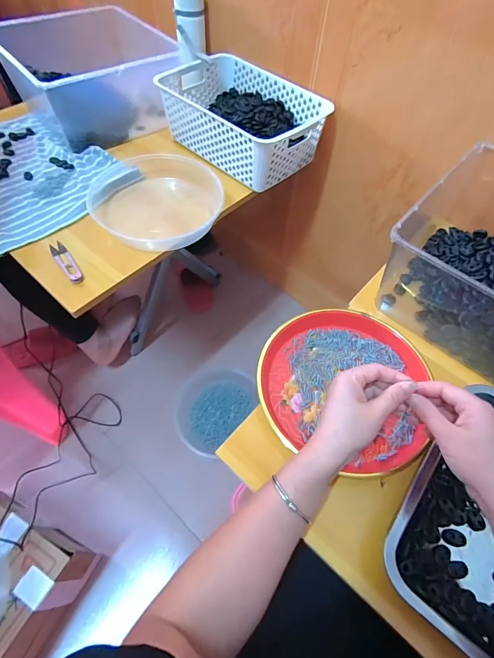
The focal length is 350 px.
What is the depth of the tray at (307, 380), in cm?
45.9
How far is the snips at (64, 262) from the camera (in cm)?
55.4
